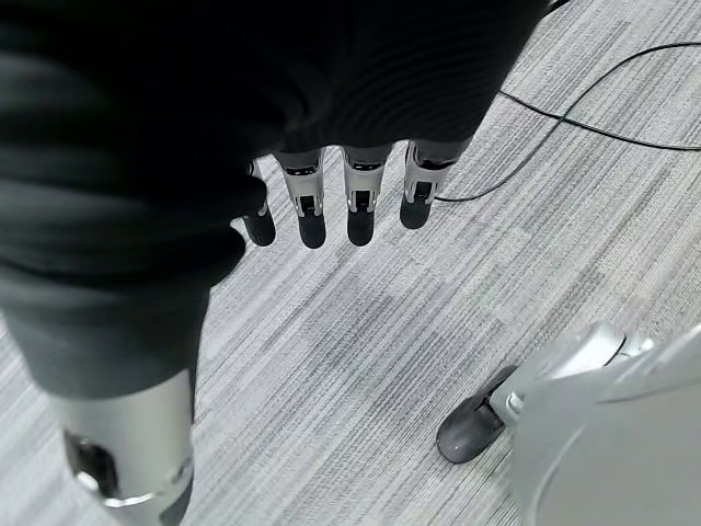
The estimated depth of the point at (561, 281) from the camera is 58.2 centimetres.
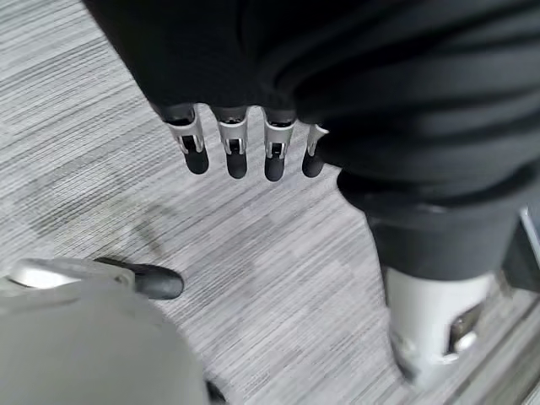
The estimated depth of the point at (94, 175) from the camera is 56.7 centimetres.
